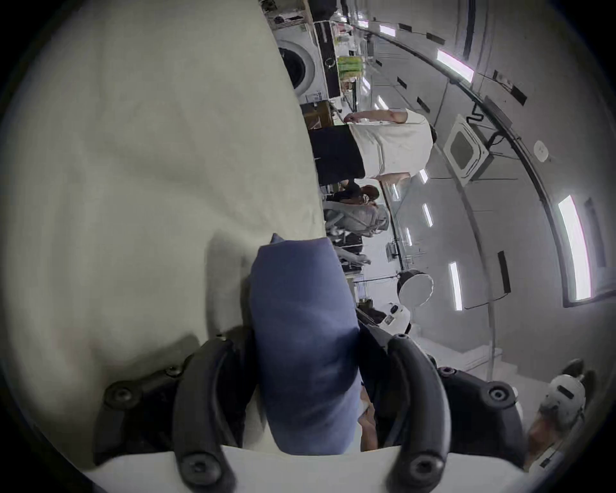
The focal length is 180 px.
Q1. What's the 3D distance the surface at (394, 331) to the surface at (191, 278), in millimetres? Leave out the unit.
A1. 256

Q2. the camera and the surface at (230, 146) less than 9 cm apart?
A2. no

